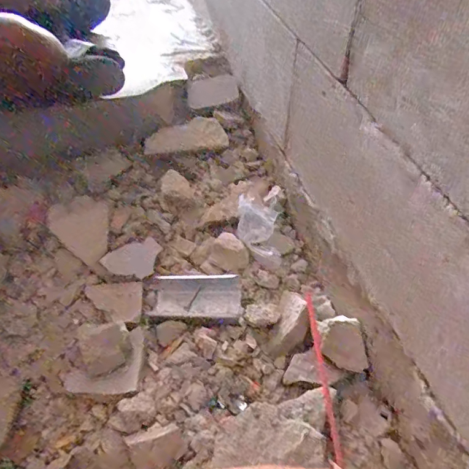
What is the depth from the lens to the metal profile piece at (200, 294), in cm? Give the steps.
Opposite edges: (151, 292), (241, 295)
Real span across the view ≈ 14.8 cm
Span in the image = √((241 - 151)² + (295 - 292)²) = 90 px
Focal length ≈ 430 px
Depth = focal length × real span / span in the image = 430 × 14.8 / 90 = 70.7 cm
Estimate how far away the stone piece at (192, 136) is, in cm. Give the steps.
Opposite edges: (144, 142), (227, 135)
Real span across the view ≈ 17.5 cm
Span in the image = √((227 - 144)² + (142 - 135)²) = 83 px
Depth = focal length × real span / span in the image = 430 × 17.5 / 83 = 90.7 cm
